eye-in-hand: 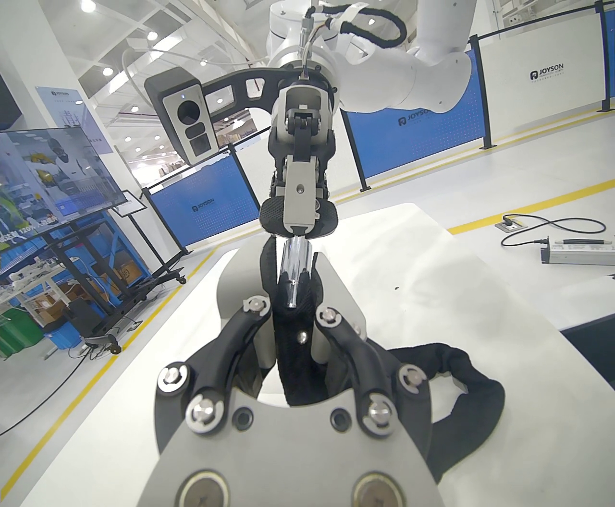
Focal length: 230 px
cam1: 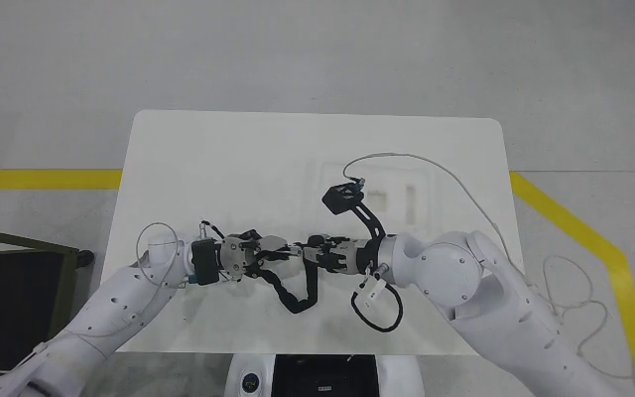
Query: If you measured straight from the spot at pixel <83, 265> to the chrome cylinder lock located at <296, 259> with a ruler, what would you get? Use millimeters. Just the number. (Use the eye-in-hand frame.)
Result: 2904
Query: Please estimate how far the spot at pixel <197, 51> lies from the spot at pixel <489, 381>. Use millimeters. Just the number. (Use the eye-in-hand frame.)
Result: 5422
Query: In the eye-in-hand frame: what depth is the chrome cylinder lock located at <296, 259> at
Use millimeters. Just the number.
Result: 127
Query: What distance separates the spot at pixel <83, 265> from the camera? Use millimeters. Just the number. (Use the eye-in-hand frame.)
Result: 2161
